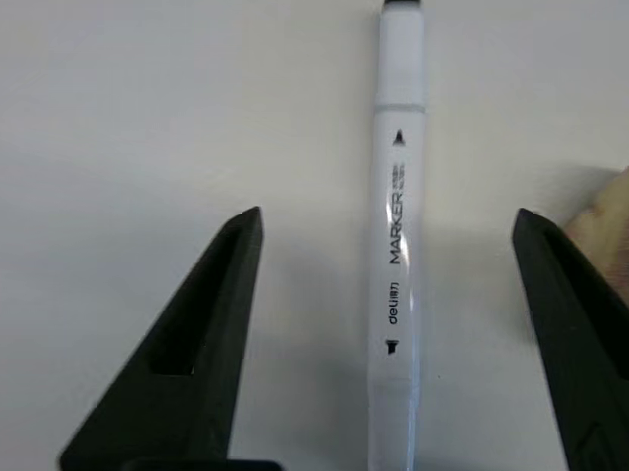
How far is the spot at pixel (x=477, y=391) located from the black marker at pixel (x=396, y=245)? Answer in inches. 2
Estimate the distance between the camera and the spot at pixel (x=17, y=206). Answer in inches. 7
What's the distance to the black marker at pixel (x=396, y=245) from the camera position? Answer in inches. 6
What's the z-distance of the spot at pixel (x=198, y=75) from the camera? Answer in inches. 7
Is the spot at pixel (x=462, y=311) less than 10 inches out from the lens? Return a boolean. True
